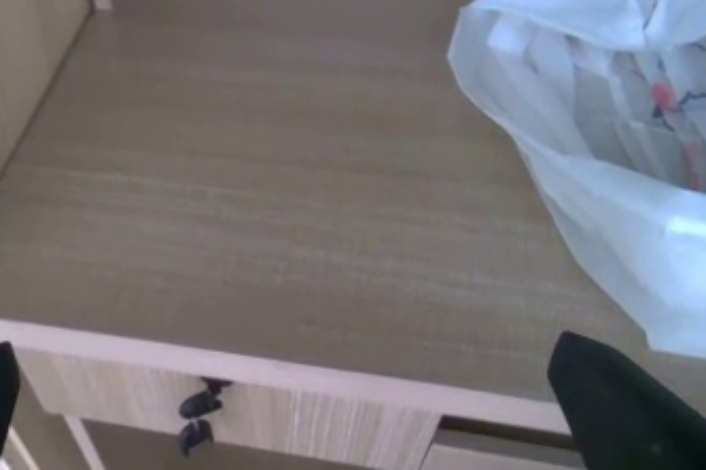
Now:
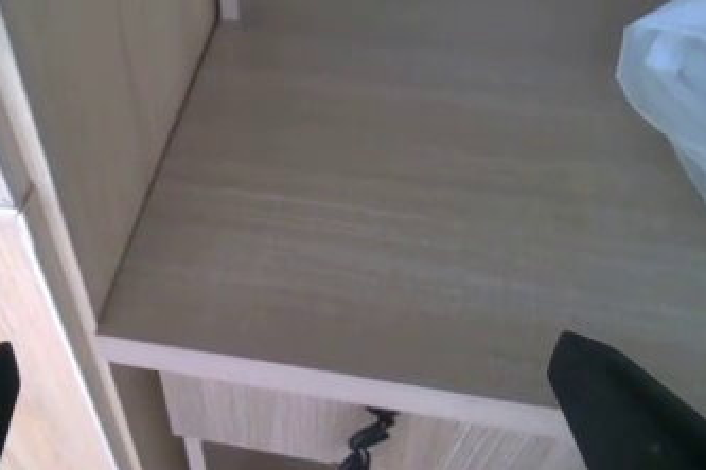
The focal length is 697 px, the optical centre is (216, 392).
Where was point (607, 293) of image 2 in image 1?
[425, 262]
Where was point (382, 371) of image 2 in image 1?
[195, 339]
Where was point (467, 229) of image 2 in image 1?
[300, 205]
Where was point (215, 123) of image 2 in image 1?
[75, 109]
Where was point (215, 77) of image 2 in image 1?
[82, 65]
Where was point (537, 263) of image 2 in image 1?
[362, 235]
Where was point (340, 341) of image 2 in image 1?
[159, 312]
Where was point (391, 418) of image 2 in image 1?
[220, 386]
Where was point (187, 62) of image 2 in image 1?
[51, 51]
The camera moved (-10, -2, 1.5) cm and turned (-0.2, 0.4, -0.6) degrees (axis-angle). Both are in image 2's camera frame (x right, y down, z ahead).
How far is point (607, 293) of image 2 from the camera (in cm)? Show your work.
Match in image 1: (425, 262)
Lens distortion: small
Corrected for the turn = (425, 262) rotated by (0.2, -0.4, 0.6) degrees = (421, 262)
Shift in x = 421 − 607 = -186 px
Pixels from centre = 421 − 216 = 205 px
Depth = (focal length × move right − pixels from centre × move ahead) / shift = (697 × (-10) − 205 × 1.5) / (-186) = (-6970 − 307.5) / (-186) = -7277.5 / (-186) = 39.1 cm
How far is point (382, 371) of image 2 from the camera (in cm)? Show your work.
Match in image 1: (195, 339)
Lens distortion: small
Corrected for the turn = (195, 339) rotated by (0.2, -0.4, 0.6) degrees = (191, 336)
Shift in x = 191 − 382 = -191 px
Pixels from centre = 191 − 216 = -25 px
Depth = (focal length × move right − pixels from centre × move ahead) / shift = (697 × (-10) − (-25) × 1.5) / (-191) = (-6970 − (-37.5)) / (-191) = -6932.5 / (-191) = 36.3 cm
